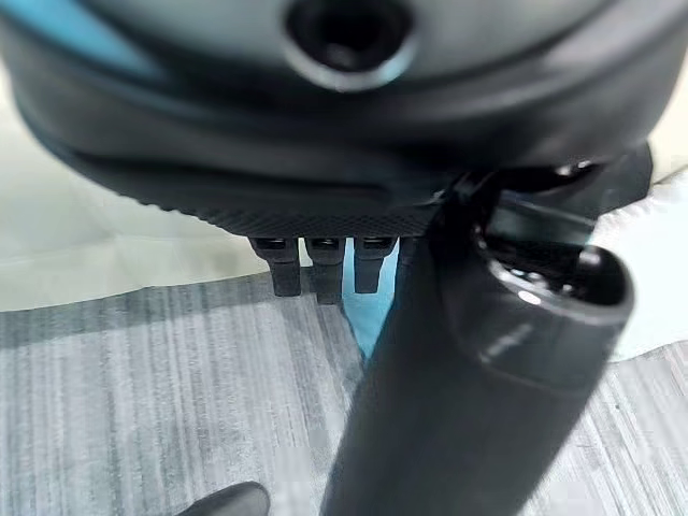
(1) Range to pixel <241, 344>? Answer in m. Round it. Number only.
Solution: 0.60
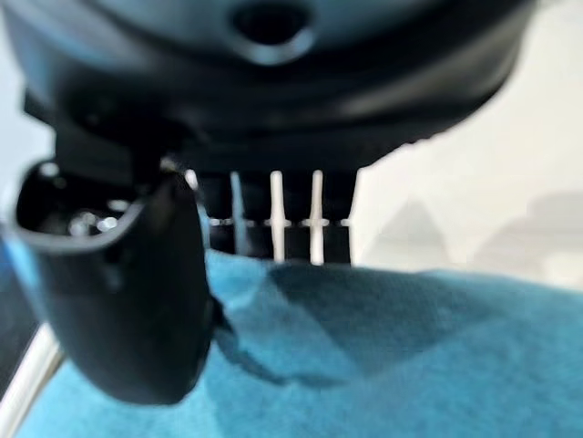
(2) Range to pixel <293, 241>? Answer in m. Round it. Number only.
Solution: 0.13
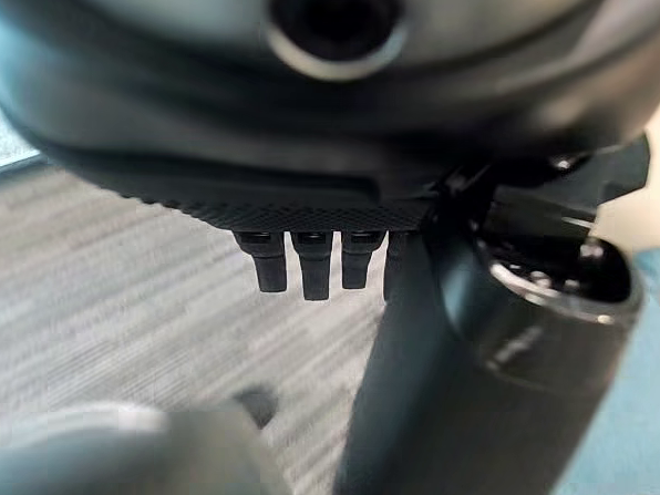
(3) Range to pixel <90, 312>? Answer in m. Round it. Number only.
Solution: 0.53
